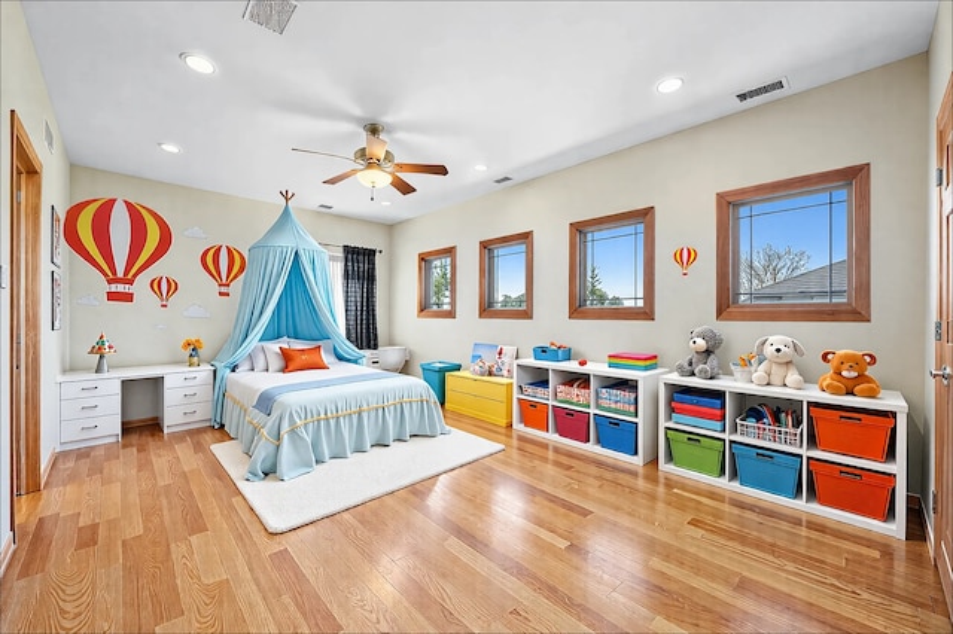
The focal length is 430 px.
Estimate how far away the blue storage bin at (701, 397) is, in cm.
312.0
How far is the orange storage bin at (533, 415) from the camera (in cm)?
421.7
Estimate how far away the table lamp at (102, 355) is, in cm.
402.7
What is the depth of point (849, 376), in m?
2.490
